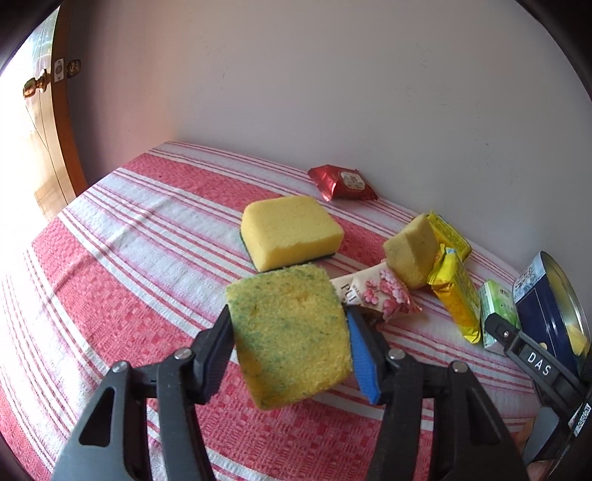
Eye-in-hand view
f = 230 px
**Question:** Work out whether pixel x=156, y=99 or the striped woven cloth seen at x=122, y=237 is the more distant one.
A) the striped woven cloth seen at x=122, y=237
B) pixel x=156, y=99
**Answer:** B

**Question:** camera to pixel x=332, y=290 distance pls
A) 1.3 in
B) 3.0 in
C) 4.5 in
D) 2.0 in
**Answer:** C

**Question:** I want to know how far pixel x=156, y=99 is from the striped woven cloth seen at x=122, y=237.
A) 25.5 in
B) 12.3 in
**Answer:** B

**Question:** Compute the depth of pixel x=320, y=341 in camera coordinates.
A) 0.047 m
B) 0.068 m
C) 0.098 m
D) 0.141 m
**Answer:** C

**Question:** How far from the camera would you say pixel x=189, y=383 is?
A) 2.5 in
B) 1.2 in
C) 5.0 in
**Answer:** A

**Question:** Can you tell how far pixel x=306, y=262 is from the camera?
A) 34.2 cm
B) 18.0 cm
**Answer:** B

